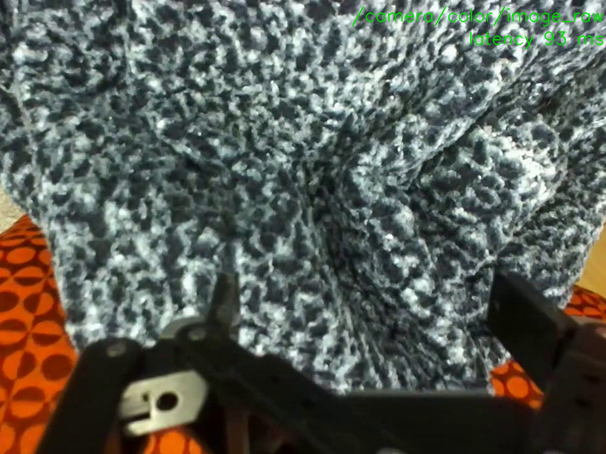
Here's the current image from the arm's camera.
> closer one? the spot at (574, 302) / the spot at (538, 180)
The spot at (538, 180)
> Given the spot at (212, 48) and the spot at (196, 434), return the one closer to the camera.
The spot at (196, 434)
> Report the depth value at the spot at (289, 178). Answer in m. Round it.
0.21 metres
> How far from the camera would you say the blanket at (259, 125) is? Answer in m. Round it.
0.25 metres
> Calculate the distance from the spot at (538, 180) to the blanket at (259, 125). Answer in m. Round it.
0.15 metres
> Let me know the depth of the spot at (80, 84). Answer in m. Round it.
0.22 metres
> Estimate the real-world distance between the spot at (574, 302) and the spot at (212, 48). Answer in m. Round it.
0.30 metres
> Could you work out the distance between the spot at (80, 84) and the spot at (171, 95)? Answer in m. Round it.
0.04 metres
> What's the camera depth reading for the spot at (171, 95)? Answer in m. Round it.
0.23 metres
